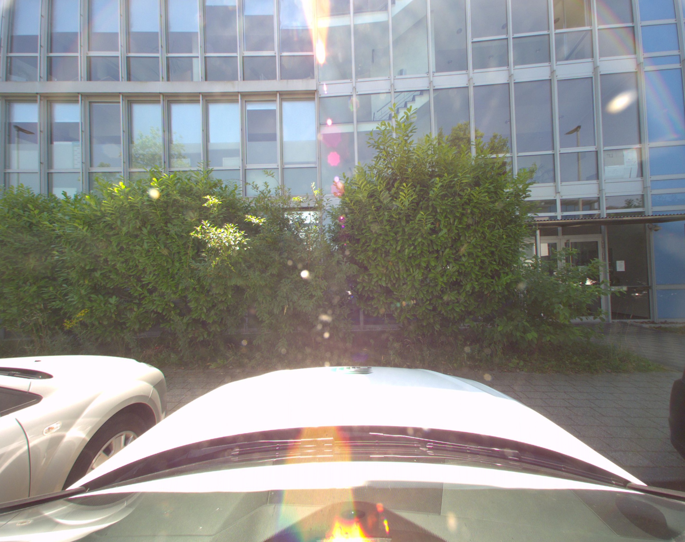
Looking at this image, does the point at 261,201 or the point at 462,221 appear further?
the point at 261,201

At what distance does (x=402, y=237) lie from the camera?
3761 mm

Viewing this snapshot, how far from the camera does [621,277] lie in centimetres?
828

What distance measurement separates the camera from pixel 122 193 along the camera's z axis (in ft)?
12.8

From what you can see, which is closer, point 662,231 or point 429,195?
point 429,195

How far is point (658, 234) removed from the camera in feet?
24.6

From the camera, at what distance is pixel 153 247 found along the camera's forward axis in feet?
12.7

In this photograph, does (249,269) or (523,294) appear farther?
(523,294)

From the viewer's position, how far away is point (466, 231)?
374 centimetres

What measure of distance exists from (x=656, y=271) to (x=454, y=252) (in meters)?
8.26

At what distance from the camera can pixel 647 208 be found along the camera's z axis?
7473mm

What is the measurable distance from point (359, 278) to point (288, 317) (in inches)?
49.2

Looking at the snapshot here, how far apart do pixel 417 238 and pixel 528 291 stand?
8.13ft

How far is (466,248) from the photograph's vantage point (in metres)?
3.77

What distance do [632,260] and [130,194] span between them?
1285 centimetres

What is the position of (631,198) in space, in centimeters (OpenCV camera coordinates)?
(867, -215, 782)

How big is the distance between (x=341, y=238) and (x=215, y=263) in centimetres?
209

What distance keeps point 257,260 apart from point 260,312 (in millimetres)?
819

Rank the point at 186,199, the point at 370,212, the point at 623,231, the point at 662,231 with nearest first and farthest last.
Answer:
the point at 370,212, the point at 186,199, the point at 662,231, the point at 623,231

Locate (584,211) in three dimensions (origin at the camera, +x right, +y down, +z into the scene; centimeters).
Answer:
(863, -206, 932)

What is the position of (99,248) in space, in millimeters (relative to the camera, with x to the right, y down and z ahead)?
(-3873, -319, 4011)

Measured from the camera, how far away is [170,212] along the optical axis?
3992 millimetres

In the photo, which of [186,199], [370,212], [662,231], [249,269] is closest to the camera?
[249,269]
